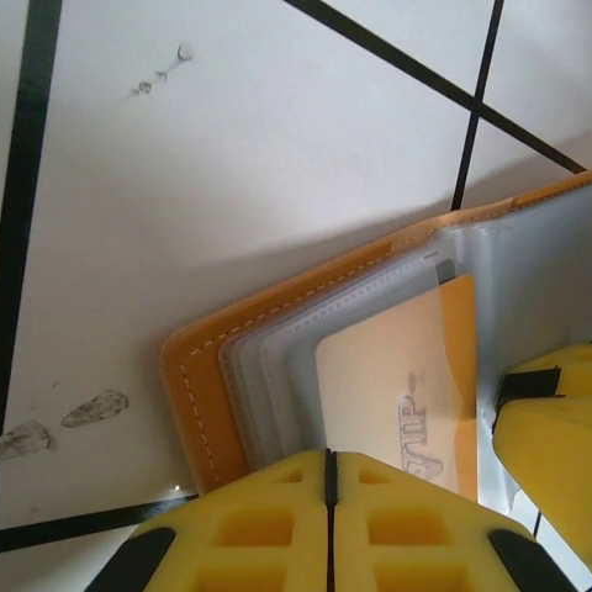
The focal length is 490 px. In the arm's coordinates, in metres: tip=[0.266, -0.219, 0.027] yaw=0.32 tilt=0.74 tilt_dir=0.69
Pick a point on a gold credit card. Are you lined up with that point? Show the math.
Gold credit card: pixel (395, 395)
Where the gripper would land if it went straight down: (277, 440)
Offset right in the image ≈ 0.025 m
Offset up in the image ≈ 0.008 m
Image right, in the arm's axes = (cos(yaw), sin(yaw)) = (cos(0.32), sin(0.32)) = (0.949, 0.315)
Image up, in the arm's axes = (-sin(yaw), cos(yaw)) = (-0.315, 0.949)
Move = offset right · image right + offset up · image up = 0.025 · (0.949, 0.315) + 0.008 · (-0.315, 0.949) = (0.021, 0.015) m
Goal = tip + move = (0.266, -0.219) + (0.021, 0.015) = (0.287, -0.204) m
Length of the move = √(0.021² + 0.015²) = 0.026 m
Lined up (within 0.02 m)? 0.026 ≥ 0.02, so no
